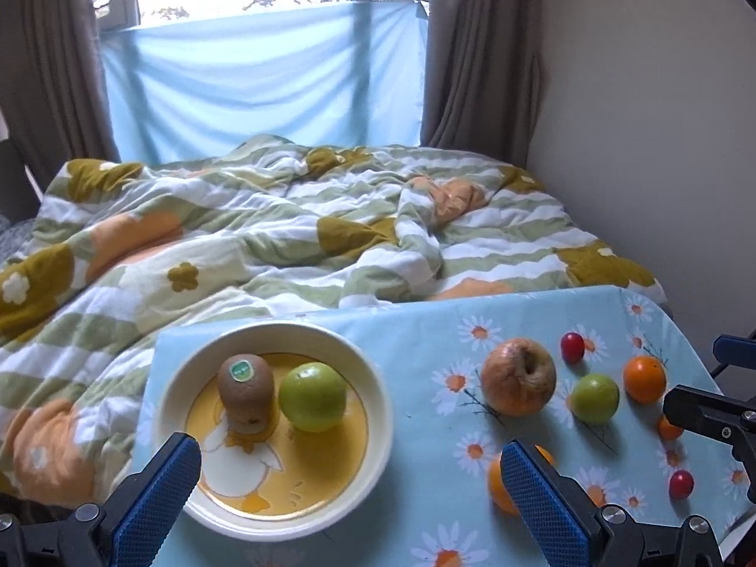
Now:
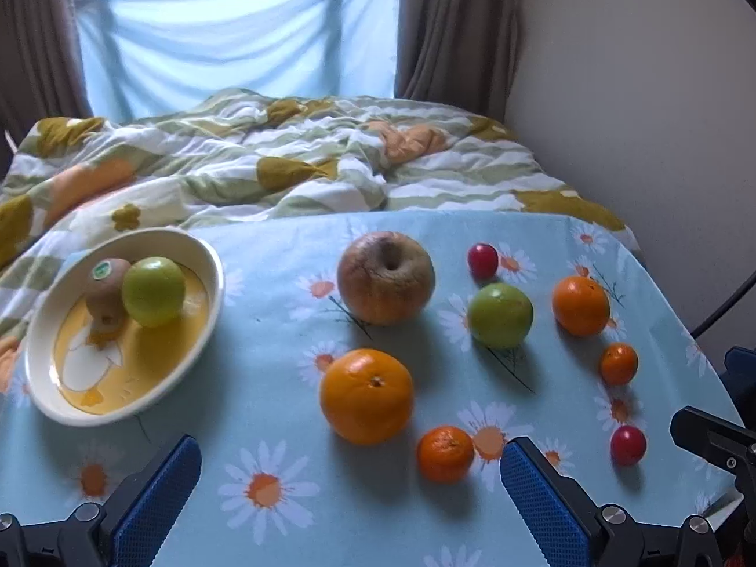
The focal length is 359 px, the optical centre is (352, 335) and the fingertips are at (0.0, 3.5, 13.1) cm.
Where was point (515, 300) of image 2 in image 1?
[609, 388]
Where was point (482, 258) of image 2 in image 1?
[573, 346]
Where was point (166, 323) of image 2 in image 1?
[329, 428]
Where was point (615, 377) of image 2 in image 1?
[669, 434]
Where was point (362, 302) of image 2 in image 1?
[511, 403]
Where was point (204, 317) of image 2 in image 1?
[370, 422]
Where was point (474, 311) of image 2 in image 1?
[578, 398]
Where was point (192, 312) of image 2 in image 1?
[346, 412]
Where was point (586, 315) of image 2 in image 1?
[652, 389]
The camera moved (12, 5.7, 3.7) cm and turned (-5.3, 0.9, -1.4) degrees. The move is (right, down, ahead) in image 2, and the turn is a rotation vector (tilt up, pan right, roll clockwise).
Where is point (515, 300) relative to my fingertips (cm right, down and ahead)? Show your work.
In image 1: (609, 388)
Lens distortion: too large to triangulate
Depth by eye ~ 24.4 cm
Right of the camera ~ 12.0 cm
Down from the camera ~ -2.5 cm
Offset = (right, down, depth) - fingertips = (12.0, -2.5, 24.4) - (0.0, 3.5, 13.1) = (12.0, -6.0, 11.3) cm
Between the fingers? no
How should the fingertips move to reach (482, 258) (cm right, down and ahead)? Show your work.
In image 1: (573, 346)
Lens distortion: too large to triangulate
Depth by eye ~ 30.7 cm
Right of the camera ~ 11.9 cm
Down from the camera ~ -7.0 cm
Offset = (right, down, depth) - fingertips = (11.9, -7.0, 30.7) - (0.0, 3.5, 13.1) = (11.9, -10.5, 17.6) cm
Between the fingers? no
